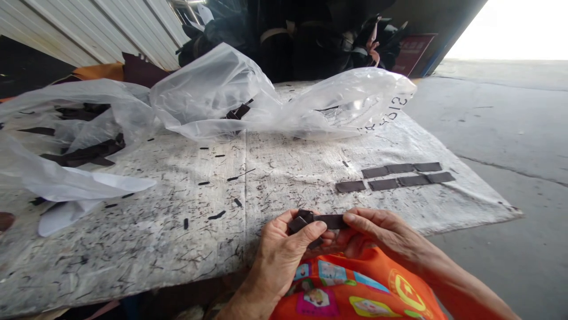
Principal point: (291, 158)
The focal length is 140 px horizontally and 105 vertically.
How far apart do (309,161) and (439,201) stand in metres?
0.249

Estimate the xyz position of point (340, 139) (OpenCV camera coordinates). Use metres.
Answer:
(0.115, -0.059, 0.329)

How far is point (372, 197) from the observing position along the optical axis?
0.248 m

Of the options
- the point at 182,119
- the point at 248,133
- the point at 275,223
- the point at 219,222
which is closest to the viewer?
the point at 275,223

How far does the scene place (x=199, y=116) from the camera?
0.301 metres

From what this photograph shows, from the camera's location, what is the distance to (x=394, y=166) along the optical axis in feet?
0.925

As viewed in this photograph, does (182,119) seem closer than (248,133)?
Yes

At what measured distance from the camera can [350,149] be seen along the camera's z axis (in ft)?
1.002

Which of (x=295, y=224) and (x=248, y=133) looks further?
(x=248, y=133)

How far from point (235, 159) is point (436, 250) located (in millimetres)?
334

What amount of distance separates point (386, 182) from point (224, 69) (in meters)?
0.403

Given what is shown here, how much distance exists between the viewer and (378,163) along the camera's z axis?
287 mm

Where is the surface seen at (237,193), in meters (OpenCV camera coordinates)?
(-0.100, 0.085, 0.251)

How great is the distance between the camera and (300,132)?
12.28 inches

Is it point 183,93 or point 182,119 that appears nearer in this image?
point 183,93

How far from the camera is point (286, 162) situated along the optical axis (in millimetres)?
292

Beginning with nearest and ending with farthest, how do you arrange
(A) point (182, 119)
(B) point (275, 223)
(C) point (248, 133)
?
(B) point (275, 223), (A) point (182, 119), (C) point (248, 133)

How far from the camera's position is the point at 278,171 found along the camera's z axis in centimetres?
27.4

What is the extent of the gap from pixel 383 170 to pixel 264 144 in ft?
0.858

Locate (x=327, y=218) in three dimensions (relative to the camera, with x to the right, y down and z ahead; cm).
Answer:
(4.9, 11.1, 19.1)

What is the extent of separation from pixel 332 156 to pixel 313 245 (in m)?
0.203

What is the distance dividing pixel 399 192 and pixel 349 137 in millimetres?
176

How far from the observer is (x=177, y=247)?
0.200 meters
